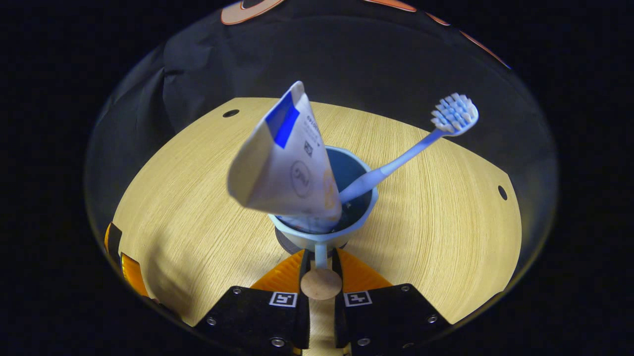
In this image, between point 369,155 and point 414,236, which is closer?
point 414,236

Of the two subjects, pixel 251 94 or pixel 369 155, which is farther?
pixel 251 94

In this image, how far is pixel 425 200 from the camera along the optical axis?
0.873ft

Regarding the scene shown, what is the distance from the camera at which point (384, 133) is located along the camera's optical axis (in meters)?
0.38

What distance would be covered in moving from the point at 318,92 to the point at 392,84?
21.1cm

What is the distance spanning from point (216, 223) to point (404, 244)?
1.043ft

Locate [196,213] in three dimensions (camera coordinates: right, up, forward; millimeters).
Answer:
(-237, -70, 239)

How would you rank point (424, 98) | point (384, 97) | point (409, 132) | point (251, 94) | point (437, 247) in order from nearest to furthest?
point (437, 247) < point (424, 98) < point (384, 97) < point (409, 132) < point (251, 94)

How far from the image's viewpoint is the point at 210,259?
18.5 cm

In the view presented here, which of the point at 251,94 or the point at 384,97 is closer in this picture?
the point at 384,97

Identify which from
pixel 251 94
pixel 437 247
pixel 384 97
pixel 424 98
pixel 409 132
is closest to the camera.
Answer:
pixel 437 247

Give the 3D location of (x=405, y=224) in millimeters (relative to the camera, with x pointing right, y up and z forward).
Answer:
(149, -81, 234)

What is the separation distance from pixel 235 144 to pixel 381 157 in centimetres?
36.6

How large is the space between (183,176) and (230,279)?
1.012ft

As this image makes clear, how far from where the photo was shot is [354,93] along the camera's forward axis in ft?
1.13

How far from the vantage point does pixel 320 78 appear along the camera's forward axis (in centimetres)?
33.5

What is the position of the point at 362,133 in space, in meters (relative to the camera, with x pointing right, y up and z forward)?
(0.114, 0.142, 0.378)

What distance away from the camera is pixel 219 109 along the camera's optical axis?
20.94 inches

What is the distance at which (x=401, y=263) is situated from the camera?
0.19m

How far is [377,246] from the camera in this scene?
0.21 meters

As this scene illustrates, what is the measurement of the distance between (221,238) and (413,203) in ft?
1.14

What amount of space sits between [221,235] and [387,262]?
26.7cm

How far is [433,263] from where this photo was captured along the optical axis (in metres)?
0.18
